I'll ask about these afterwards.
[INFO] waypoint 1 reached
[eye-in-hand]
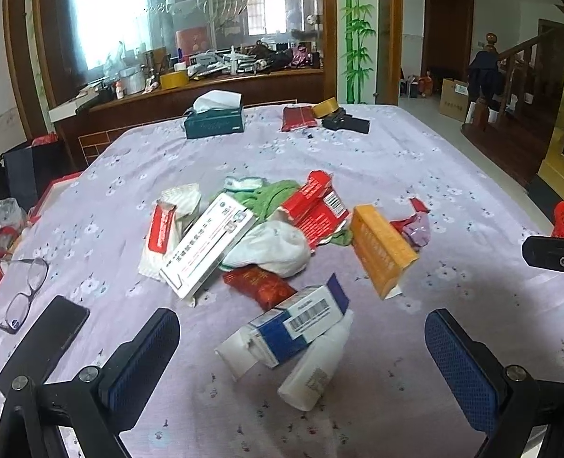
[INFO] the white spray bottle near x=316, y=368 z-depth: 0.200 metres
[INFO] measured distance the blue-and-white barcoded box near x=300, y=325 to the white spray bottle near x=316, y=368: 0.037 metres
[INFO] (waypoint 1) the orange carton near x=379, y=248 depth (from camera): 0.282 metres
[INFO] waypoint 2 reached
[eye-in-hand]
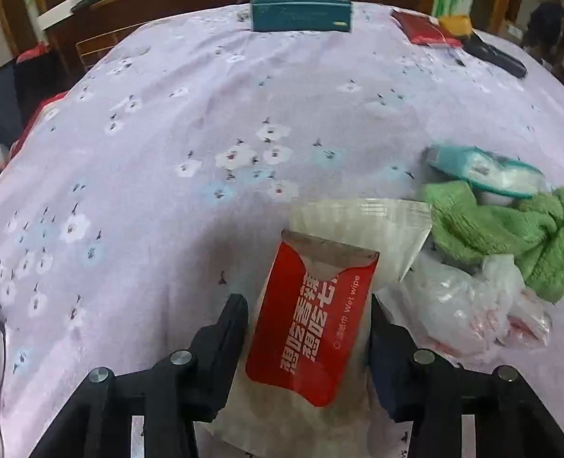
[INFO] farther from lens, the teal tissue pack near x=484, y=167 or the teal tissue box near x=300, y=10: the teal tissue box
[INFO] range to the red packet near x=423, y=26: 0.351 metres
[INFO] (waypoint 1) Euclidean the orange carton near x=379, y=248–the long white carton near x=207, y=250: 0.172 metres
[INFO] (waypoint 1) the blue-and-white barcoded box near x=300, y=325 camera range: 0.223 metres
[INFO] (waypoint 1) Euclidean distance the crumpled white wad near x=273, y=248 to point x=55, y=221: 0.471 metres
